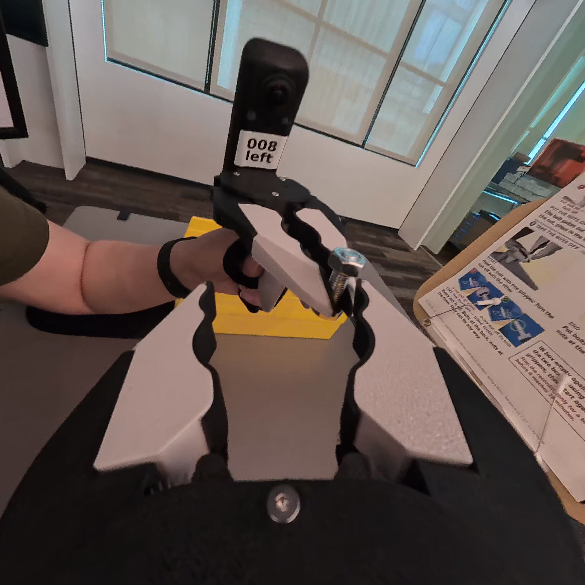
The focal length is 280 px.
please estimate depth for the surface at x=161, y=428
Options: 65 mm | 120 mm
65 mm
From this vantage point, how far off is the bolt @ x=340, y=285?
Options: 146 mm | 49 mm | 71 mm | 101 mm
146 mm
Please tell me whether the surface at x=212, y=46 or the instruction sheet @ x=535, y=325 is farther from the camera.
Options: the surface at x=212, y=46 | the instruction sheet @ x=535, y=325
the surface at x=212, y=46
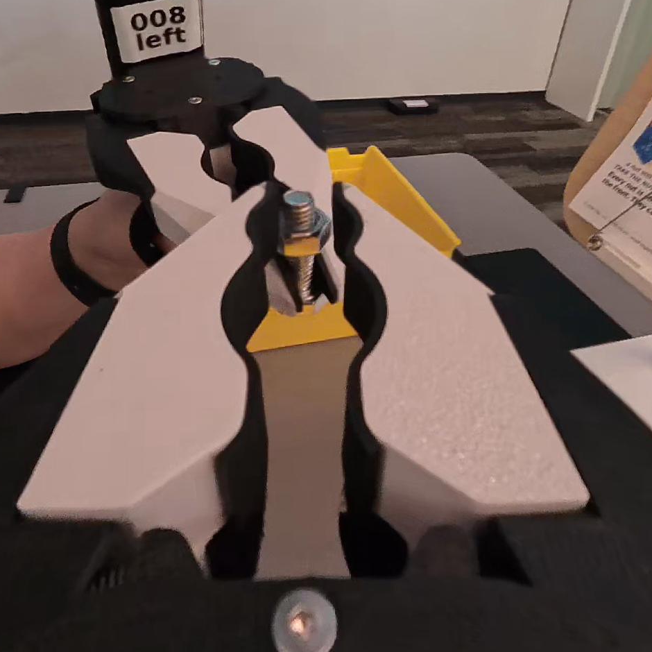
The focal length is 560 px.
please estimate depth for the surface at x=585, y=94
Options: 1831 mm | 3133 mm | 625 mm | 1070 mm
3133 mm
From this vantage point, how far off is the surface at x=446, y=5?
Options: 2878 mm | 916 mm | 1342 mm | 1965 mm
2878 mm
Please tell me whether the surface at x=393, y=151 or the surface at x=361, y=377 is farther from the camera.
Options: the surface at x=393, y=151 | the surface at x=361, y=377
the surface at x=393, y=151
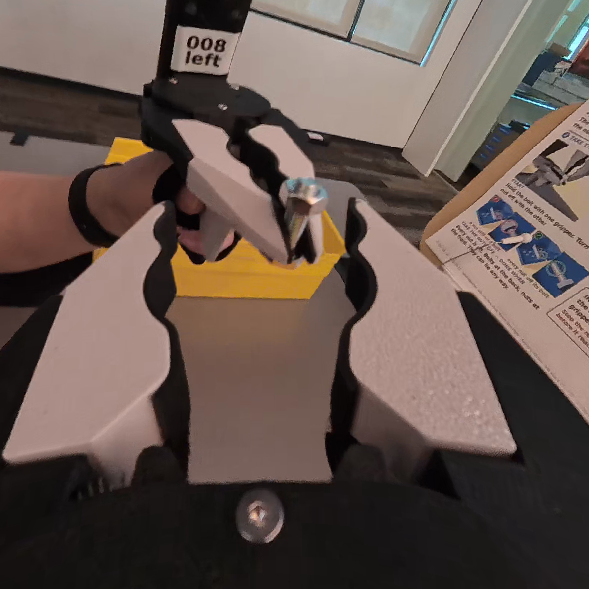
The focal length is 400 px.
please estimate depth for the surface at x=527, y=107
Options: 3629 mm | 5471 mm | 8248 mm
3629 mm
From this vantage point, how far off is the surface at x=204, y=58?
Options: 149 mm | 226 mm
226 mm
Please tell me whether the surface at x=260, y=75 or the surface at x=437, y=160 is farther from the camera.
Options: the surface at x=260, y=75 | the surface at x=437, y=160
the surface at x=437, y=160
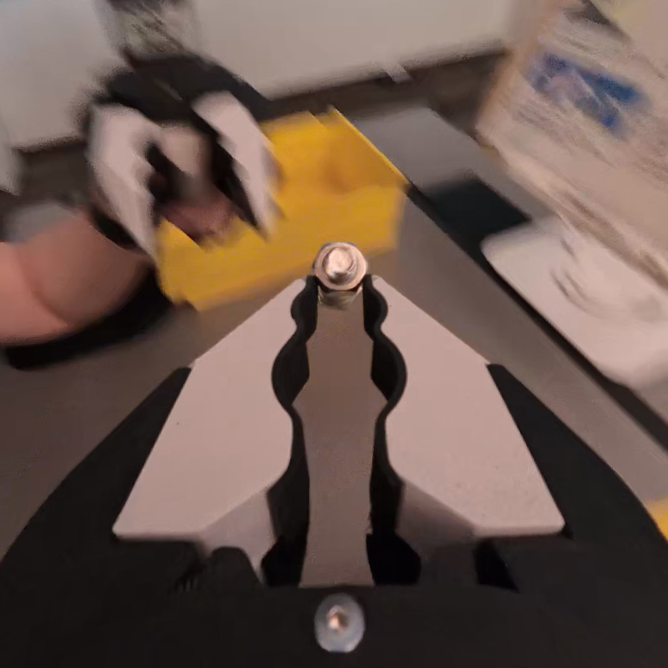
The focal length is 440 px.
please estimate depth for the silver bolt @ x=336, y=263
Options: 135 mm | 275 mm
135 mm
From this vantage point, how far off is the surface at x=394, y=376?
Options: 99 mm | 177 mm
99 mm
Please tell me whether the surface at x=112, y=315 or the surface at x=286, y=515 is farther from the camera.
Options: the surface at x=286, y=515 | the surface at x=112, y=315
the surface at x=112, y=315
